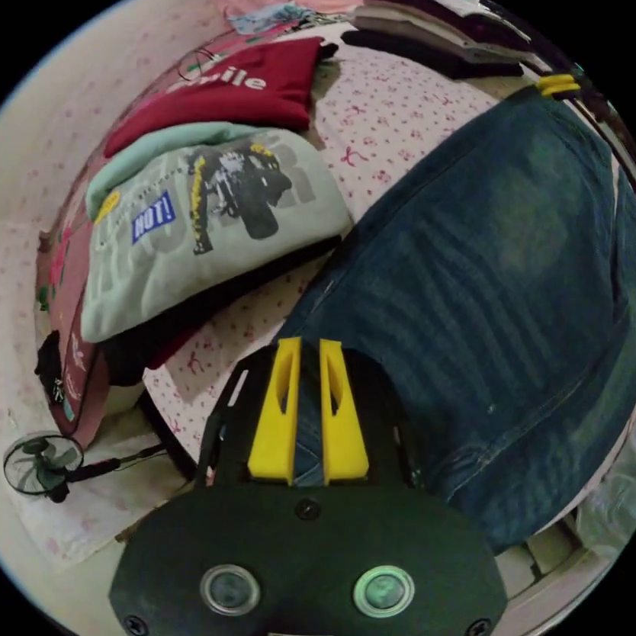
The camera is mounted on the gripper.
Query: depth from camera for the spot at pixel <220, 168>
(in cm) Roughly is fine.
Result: 13 cm
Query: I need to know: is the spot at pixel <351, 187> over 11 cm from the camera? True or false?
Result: True
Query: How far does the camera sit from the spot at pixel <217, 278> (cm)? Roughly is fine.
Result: 14 cm
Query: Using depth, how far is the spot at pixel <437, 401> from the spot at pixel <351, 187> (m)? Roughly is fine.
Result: 0.22 m
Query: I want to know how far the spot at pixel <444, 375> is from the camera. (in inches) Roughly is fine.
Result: 6 in
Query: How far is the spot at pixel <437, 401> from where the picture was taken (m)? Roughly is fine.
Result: 0.16 m
